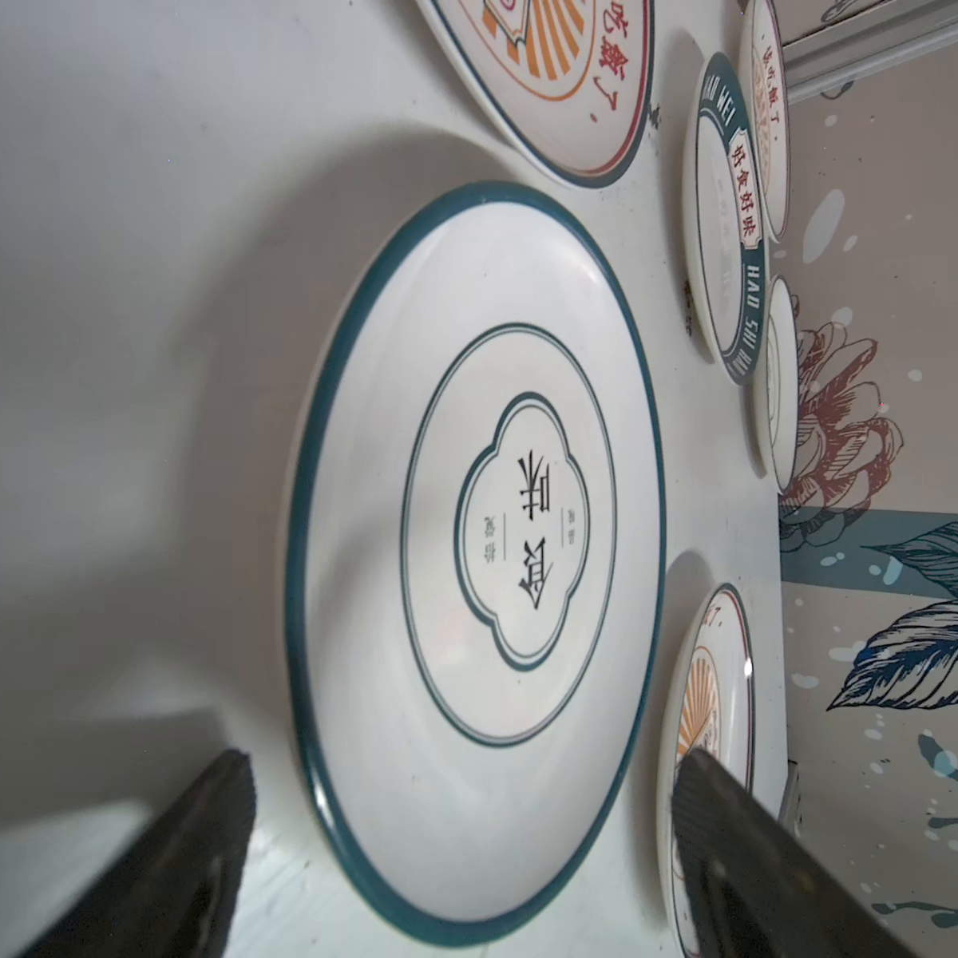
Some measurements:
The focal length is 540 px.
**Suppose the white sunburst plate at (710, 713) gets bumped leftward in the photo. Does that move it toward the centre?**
yes

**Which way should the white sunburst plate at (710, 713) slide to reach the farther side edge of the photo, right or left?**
left

